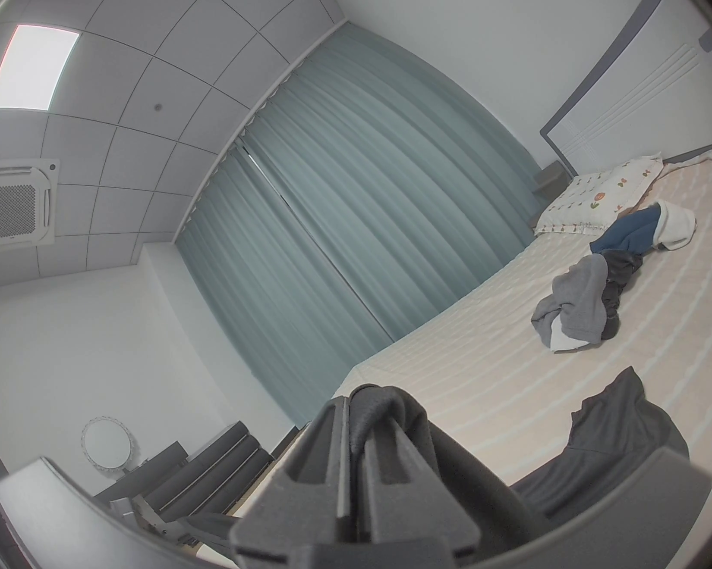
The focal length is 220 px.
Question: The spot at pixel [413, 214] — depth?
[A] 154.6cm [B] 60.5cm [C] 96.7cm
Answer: A

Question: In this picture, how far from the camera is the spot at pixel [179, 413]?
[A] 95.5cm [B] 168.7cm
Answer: B

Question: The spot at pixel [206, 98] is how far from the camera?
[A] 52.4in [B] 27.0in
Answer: A

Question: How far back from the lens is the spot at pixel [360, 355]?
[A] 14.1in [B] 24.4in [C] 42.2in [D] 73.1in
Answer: D

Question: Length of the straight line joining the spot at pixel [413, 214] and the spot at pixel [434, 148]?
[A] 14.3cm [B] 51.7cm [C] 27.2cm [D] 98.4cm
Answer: B

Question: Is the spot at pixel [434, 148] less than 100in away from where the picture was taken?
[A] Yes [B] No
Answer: A

